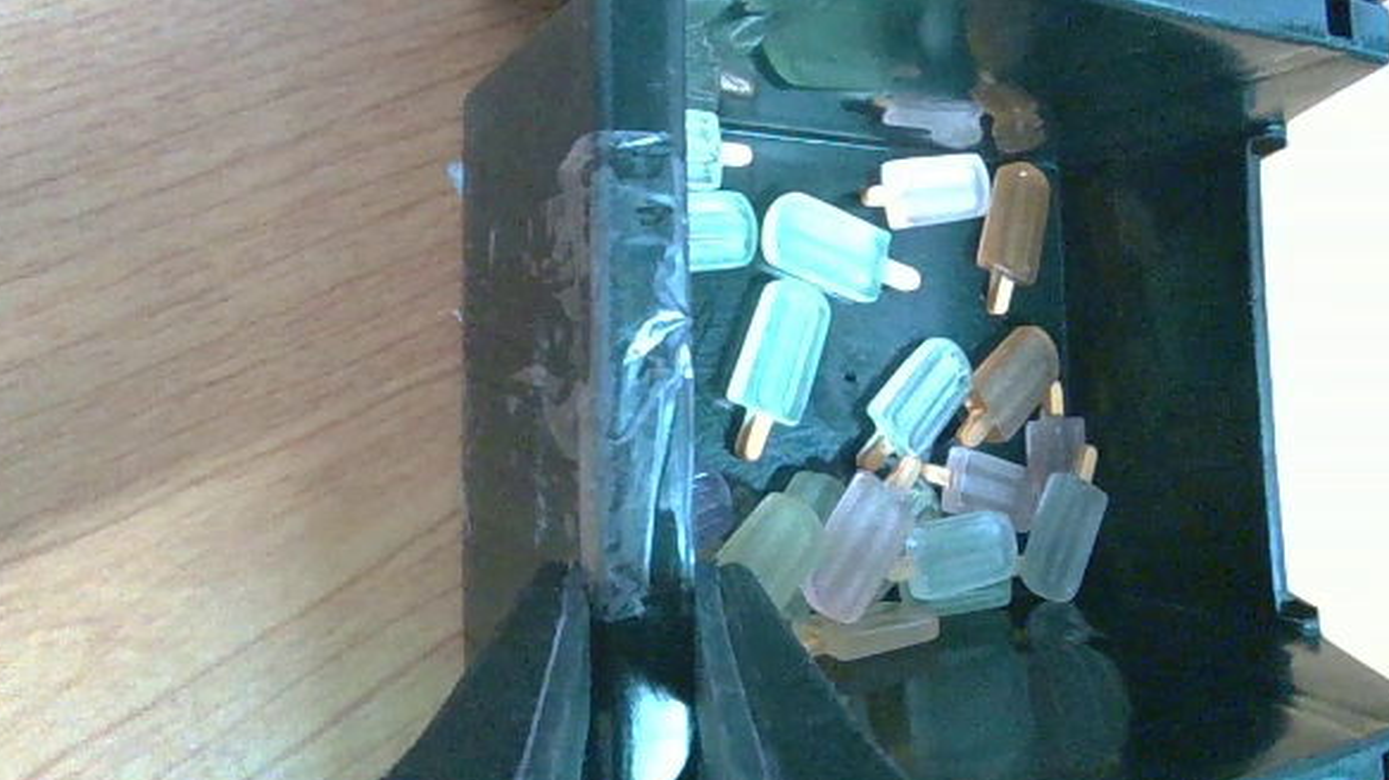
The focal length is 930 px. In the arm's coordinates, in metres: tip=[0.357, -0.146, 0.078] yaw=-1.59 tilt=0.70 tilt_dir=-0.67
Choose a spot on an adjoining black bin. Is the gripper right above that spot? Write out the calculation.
Adjoining black bin: at (1161, 67)
Where the gripper would land: (644, 622)
Gap right in the picture ≈ 0.099 m
Gap up in the picture ≈ 0.077 m
Picture right, in the arm's axes = (cos(yaw), sin(yaw)) = (cos(-1.59), sin(-1.59)) = (-0.019, -1.000)
Picture up, in the arm's axes = (-sin(yaw), cos(yaw)) = (1.000, -0.019)
Move = gap right * picture right + gap up * picture up = 0.099 * (-0.019, -1.000) + 0.077 * (1.000, -0.019) = (0.075, -0.100) m
Target = tip + move = (0.357, -0.146) + (0.075, -0.100) = (0.432, -0.246) m
Distance to move = sqrt(0.075^2 + (-0.100)^2) = 0.125 m
Lined up (within 0.02 m)? 0.125 >= 0.02, so no
